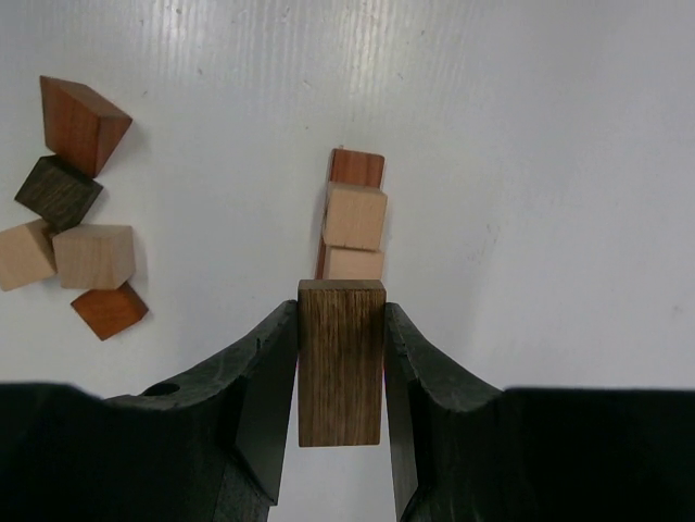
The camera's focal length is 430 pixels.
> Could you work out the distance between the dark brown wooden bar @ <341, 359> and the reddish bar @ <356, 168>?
5.2in.
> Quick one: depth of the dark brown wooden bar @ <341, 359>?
5.8in.
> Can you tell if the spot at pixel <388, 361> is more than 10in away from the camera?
No.
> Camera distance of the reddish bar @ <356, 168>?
9.7in.
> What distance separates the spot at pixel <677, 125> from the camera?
10.9in.
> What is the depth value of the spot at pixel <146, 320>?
10.7in.
